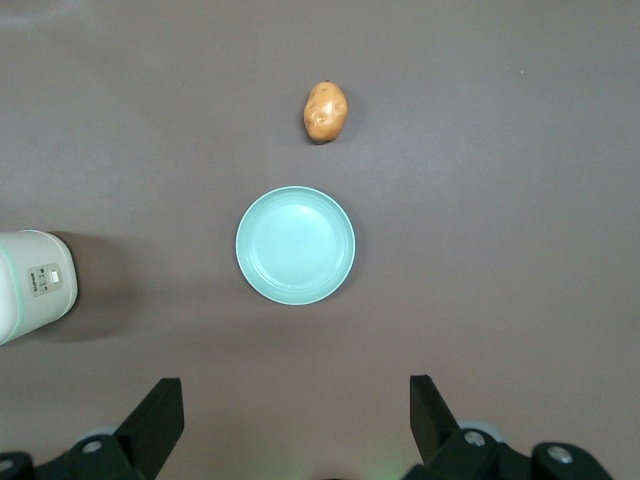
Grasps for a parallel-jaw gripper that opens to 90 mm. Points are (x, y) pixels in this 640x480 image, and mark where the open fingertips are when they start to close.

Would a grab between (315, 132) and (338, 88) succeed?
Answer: No

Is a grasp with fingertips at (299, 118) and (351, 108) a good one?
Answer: Yes

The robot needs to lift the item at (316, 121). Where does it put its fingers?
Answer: [[300, 105], [351, 122]]

